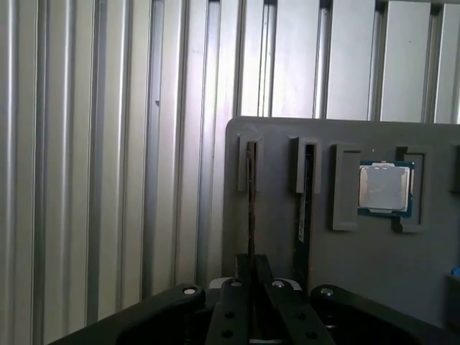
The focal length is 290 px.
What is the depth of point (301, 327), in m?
0.082
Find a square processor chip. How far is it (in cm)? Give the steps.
Position in the image: (385, 181)
Endpoints: (385, 215), (387, 162)
Apparent size = √((387 − 385)² + (215 − 162)²) = 53 px
True size ≈ 3.6 cm
Distance from the camera = focal length × true size / apparent size = 290 × 3.6 / 53 = 19.7 cm
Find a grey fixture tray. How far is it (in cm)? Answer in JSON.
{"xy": [395, 261], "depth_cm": 20.0}
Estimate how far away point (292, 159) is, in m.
0.193
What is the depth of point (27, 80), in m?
0.200
